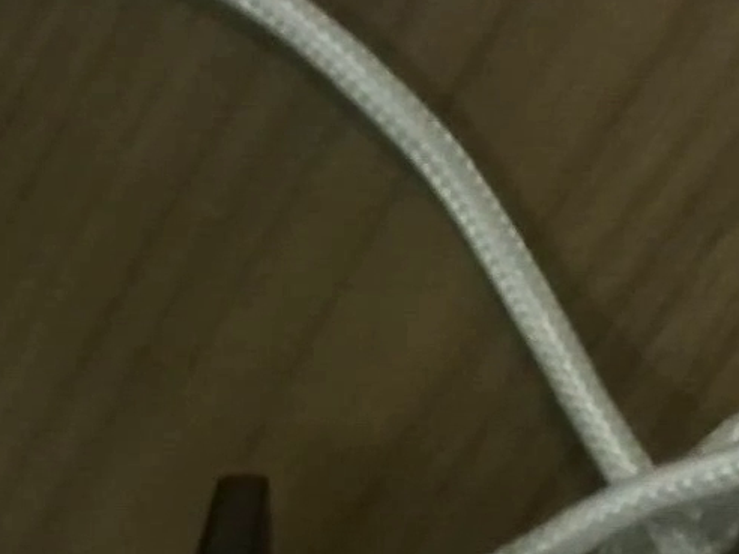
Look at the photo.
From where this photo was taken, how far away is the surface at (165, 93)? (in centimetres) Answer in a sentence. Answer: That's 16.6 cm.
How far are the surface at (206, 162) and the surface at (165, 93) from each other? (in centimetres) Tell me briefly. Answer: Around 1.2 cm.
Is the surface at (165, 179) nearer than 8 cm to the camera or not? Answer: nope
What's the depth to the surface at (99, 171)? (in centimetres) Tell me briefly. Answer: Roughly 16.7 cm from the viewpoint.
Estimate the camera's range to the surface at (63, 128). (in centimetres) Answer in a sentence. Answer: I'd say 16.6 cm.
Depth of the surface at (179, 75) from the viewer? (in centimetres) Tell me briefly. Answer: Looks like 16.6 cm.
